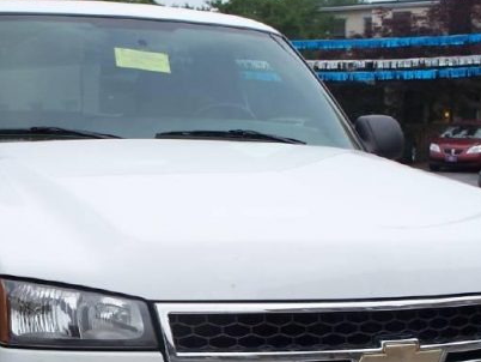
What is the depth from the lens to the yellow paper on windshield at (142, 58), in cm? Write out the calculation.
Edges: (114, 57), (170, 63)
Physical span across the line of sight ≈ 21.6 cm
Apparent span = √((170 - 114)² + (63 - 57)²) = 56 px
Focal length ≈ 960 px
Depth = focal length × physical span / apparent span = 960 × 21.6 / 56 = 370.3 cm
